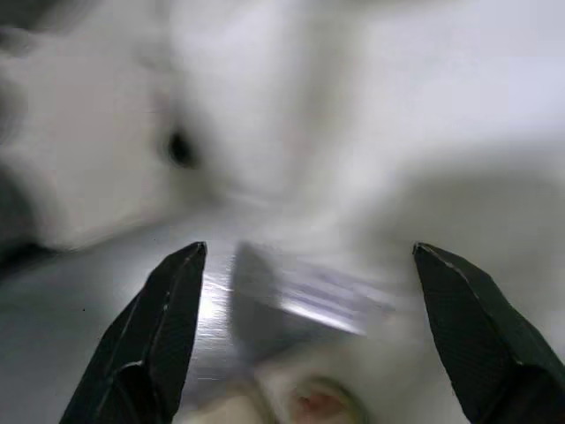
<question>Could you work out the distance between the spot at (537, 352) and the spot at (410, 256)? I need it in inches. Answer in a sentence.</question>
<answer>The Euclidean distance from the spot at (537, 352) to the spot at (410, 256) measures 2.0 inches.</answer>
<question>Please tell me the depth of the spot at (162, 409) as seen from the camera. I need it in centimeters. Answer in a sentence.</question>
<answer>Relative to the camera, the spot at (162, 409) sits at a depth of 7.2 centimeters.</answer>
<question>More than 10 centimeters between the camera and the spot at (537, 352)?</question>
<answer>No</answer>
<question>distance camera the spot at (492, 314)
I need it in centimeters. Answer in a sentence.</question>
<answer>The depth of the spot at (492, 314) is 7.6 centimeters.</answer>
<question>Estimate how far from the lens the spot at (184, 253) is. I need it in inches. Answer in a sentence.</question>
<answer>In this image, the depth of the spot at (184, 253) is roughly 4.0 inches.</answer>
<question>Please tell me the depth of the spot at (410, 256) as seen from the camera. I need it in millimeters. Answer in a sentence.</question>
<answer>Seen from the camera, the spot at (410, 256) lies at a depth of 117 millimeters.</answer>
